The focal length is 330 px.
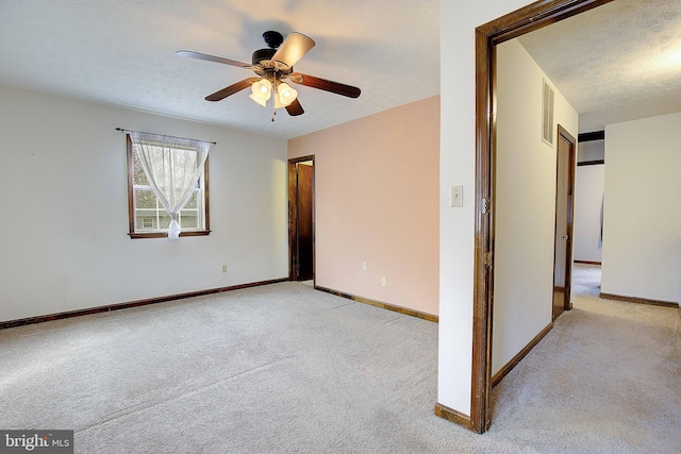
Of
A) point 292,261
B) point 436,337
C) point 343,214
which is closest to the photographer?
point 436,337

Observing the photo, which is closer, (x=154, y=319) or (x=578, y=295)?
(x=154, y=319)

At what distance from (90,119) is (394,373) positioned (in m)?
4.08

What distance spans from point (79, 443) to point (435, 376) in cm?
204

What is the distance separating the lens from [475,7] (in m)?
1.62

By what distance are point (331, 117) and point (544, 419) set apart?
11.8 ft

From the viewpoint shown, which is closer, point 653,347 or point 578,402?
point 578,402

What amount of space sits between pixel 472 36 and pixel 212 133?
380 cm

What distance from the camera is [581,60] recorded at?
8.02 feet

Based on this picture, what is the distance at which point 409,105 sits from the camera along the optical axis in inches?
143

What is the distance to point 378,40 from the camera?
228 cm

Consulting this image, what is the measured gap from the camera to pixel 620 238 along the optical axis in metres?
4.21

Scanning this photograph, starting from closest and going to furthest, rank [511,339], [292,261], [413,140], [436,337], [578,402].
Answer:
1. [578,402]
2. [511,339]
3. [436,337]
4. [413,140]
5. [292,261]

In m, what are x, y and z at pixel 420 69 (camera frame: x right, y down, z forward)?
(0.68, -1.32, 2.74)

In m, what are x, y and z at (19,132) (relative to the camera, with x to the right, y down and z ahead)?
(-3.19, -0.94, 3.25)

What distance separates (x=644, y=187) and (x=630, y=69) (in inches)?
85.5

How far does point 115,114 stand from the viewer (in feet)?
12.4

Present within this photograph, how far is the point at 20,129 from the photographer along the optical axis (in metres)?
3.25

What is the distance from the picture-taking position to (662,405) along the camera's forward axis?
1919 mm

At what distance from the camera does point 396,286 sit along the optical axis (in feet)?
12.7

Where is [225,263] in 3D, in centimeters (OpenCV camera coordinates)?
(-168, 53, 474)

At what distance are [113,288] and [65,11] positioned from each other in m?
2.93

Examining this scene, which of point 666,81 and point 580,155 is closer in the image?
point 666,81
